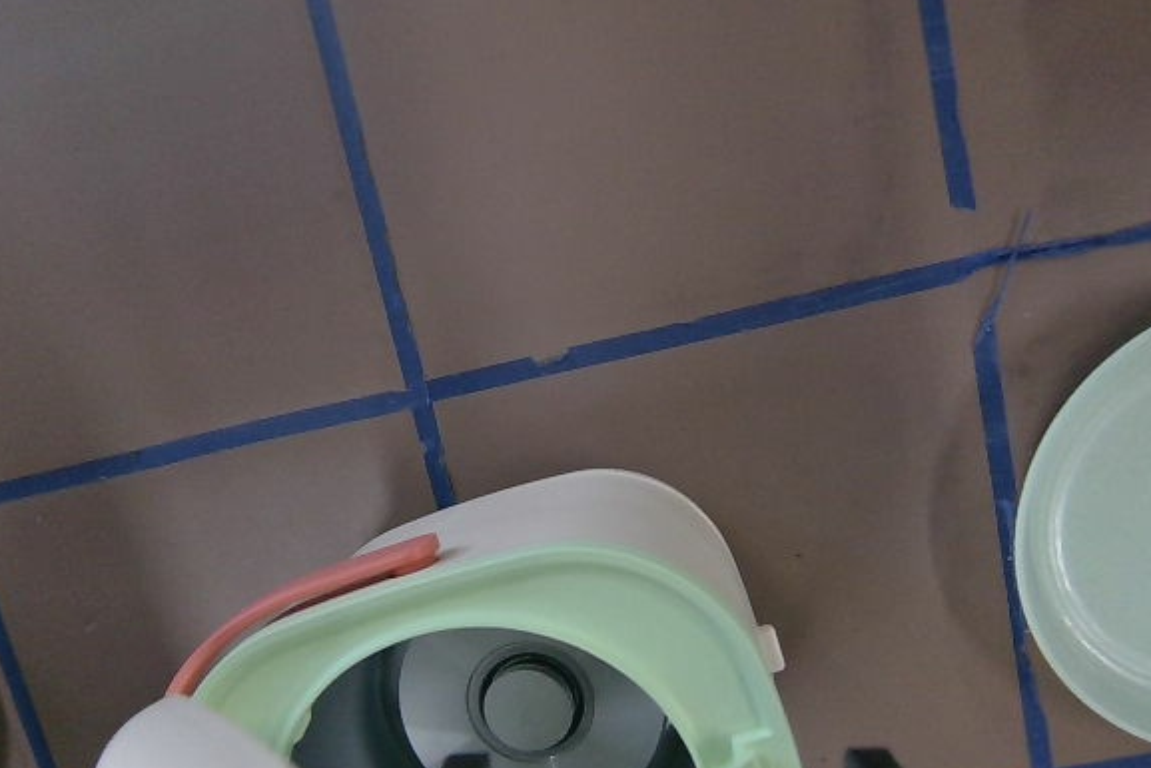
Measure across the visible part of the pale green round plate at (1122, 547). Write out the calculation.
Actual size ≈ 16.3 cm
Edge pixels: (1123, 350), (1123, 727)
Size in pixels = 727 - 350 = 377 px
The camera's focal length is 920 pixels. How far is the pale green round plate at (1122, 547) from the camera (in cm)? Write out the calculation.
Depth = focal length × actual size / size in pixels = 920 × 16.3 / 377 = 39.8 cm
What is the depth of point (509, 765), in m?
0.38
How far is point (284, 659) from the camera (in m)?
0.27
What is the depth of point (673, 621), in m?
0.25
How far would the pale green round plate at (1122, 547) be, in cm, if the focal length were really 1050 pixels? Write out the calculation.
Depth = focal length × actual size / size in pixels = 1050 × 16.3 / 377 = 45.4 cm
